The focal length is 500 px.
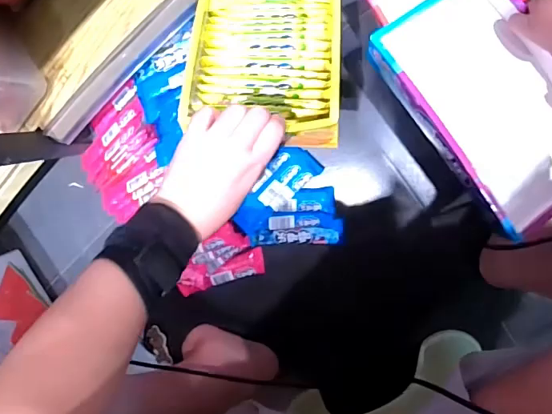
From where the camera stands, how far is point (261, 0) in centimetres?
50.7

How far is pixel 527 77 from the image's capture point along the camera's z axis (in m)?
0.451

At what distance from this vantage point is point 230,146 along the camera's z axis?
0.401m

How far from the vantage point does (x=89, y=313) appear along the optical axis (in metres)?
0.317

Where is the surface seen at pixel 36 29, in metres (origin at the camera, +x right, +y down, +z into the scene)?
(-0.341, -0.258, 0.611)

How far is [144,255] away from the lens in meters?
0.364

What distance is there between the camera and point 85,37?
0.594 m

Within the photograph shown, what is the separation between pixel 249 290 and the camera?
2.374 ft

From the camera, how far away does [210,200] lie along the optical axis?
1.333 feet

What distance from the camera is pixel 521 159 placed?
45.4cm
